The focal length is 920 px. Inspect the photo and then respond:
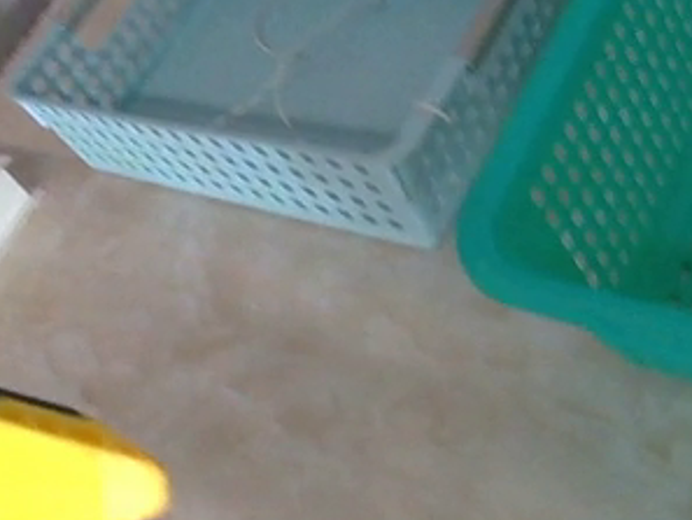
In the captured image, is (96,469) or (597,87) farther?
(597,87)

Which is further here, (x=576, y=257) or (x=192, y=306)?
(x=192, y=306)

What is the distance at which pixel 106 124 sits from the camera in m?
0.515

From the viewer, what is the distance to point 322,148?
42.5 centimetres

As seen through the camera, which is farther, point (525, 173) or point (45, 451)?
point (525, 173)

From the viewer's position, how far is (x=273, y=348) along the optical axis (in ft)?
1.549

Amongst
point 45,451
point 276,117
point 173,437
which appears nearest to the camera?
point 45,451

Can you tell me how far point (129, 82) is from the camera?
2.042 feet

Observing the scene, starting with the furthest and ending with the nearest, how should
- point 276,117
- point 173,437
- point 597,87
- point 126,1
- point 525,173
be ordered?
point 126,1 > point 276,117 > point 173,437 > point 597,87 > point 525,173

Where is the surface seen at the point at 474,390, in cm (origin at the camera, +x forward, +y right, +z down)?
(42.1, 5.5, 5.8)

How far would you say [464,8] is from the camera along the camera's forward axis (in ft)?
1.827

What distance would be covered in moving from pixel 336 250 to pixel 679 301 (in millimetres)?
168

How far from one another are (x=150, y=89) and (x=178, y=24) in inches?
2.22

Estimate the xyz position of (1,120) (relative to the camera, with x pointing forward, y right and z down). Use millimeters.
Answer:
(688, -270, -110)

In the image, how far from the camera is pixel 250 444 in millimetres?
444

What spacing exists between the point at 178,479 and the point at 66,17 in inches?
12.13

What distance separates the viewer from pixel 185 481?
44.5 cm

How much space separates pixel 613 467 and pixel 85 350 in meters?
0.291

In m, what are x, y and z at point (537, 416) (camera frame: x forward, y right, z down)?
(0.405, 0.079, 0.066)

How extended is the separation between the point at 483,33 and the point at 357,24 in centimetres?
17.5

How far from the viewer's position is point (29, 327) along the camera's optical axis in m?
0.546

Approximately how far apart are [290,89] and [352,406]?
0.226 meters

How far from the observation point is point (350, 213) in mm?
471
